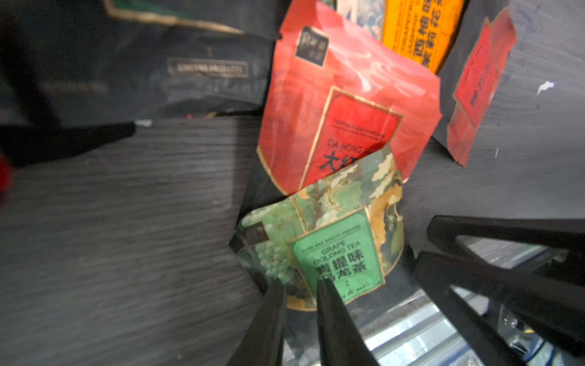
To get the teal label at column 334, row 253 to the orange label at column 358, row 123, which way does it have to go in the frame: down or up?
up
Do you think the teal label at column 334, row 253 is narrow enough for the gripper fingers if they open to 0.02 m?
no
